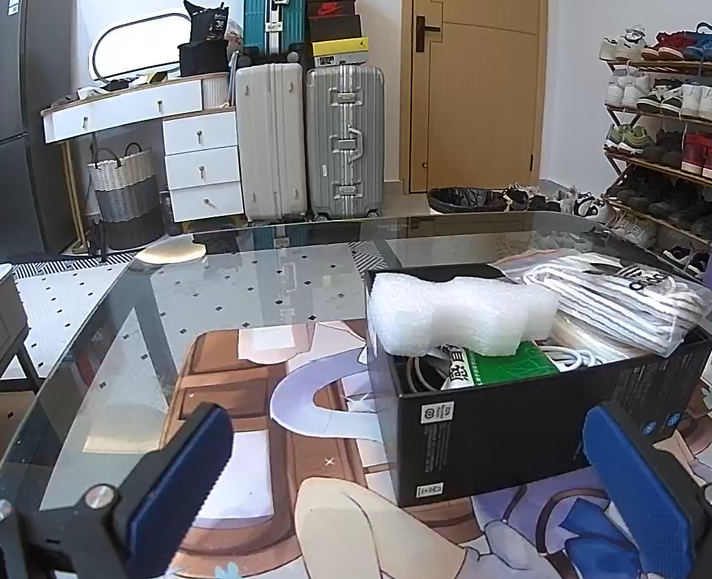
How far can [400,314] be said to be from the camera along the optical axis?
0.576ft

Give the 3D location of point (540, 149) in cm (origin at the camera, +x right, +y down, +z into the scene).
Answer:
(117.8, -91.3, 243.2)

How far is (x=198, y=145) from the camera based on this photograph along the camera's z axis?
1699 mm

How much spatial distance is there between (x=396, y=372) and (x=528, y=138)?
8.719 ft

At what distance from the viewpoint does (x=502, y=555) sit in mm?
152

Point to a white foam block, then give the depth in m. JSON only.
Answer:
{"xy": [454, 314], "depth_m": 0.182}

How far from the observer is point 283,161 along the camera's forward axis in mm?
1778

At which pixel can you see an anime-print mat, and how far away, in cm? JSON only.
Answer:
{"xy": [358, 547], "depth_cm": 16.4}

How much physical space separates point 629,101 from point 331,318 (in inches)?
64.12

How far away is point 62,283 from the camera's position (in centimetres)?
149.3

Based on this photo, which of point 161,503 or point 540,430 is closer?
point 161,503

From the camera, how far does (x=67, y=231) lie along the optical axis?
1.826 m

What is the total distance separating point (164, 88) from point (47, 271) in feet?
3.294

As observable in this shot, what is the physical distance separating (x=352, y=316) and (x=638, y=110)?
1.614m

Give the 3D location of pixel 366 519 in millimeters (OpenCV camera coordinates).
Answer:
(2, 108, 178)

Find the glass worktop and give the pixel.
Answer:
[153, 321]

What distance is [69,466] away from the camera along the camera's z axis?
0.196 metres

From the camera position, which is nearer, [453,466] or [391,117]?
[453,466]

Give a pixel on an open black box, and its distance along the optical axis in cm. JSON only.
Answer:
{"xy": [522, 431], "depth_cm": 17.0}

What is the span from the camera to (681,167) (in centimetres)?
115.9

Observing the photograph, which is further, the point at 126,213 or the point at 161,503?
the point at 126,213
